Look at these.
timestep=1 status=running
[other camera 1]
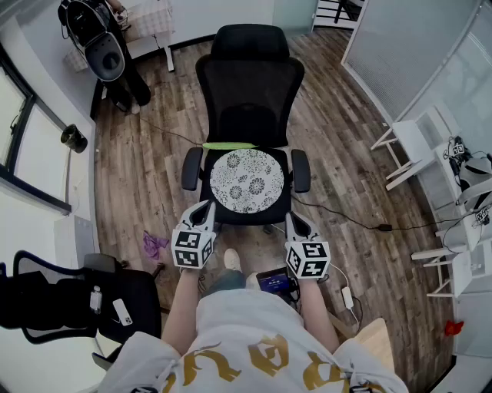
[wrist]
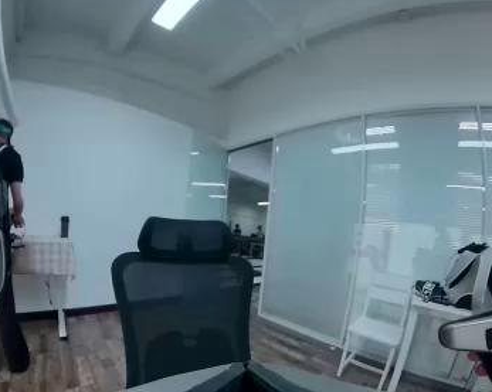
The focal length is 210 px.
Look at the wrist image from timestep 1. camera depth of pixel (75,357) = 3 feet
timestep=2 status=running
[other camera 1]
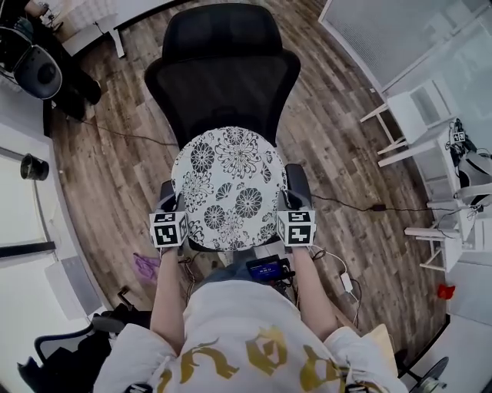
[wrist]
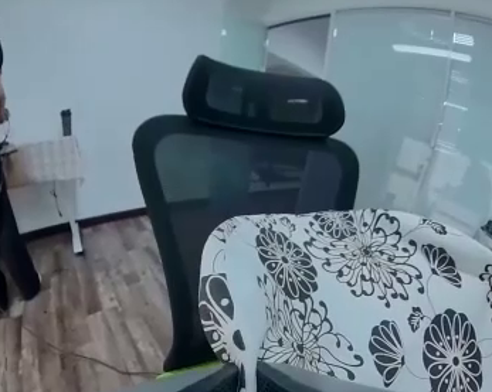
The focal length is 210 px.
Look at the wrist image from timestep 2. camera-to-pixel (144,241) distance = 6 feet
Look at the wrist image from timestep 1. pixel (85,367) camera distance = 3 feet
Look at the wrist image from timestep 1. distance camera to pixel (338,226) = 7 feet
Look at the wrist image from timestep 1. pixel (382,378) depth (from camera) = 3 feet
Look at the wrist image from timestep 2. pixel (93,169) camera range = 6 feet
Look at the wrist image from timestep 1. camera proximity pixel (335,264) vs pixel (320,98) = Pixel (335,264)
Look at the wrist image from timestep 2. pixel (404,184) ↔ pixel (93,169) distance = 9 feet
